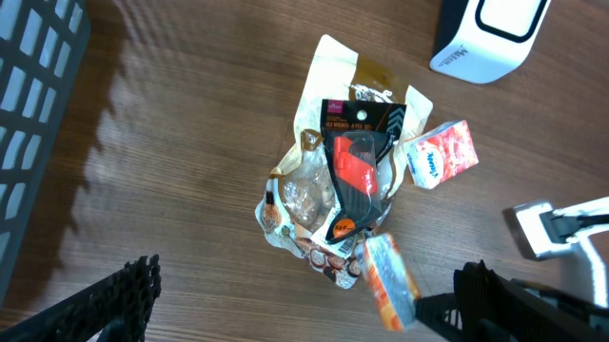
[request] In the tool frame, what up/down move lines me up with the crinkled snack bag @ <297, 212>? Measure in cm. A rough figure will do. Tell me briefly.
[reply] It's 9 centimeters down in the gripper's frame.
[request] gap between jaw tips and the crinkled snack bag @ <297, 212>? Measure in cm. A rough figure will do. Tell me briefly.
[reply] Estimated at 19 centimeters.
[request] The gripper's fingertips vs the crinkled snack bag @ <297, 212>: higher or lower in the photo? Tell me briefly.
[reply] The gripper's fingertips are lower in the photo.
